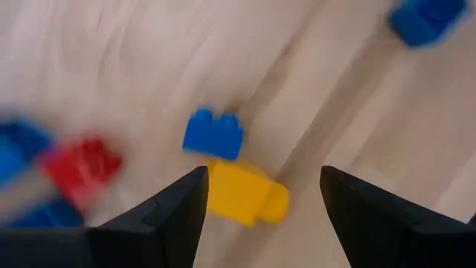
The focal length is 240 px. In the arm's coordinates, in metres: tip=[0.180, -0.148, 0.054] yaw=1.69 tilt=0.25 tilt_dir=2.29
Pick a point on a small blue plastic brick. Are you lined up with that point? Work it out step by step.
Small blue plastic brick: pixel (213, 134)
Spot straight below the gripper: (236, 145)
Offset right in the picture ≈ -0.018 m
Offset up in the picture ≈ 0.014 m
Picture right, in the arm's axes = (cos(yaw), sin(yaw)) = (cos(1.69), sin(1.69)) = (-0.119, 0.993)
Picture up, in the arm's axes = (-sin(yaw), cos(yaw)) = (-0.993, -0.119)
Move = offset right * picture right + offset up * picture up = -0.018 * (-0.119, 0.993) + 0.014 * (-0.993, -0.119) = (-0.012, -0.020) m
Goal = tip + move = (0.180, -0.148) + (-0.012, -0.020) = (0.168, -0.168) m
Length of the move = sqrt((-0.012)^2 + (-0.020)^2) = 0.023 m
Lined up (within 0.02 m)? 0.023 >= 0.02, so no
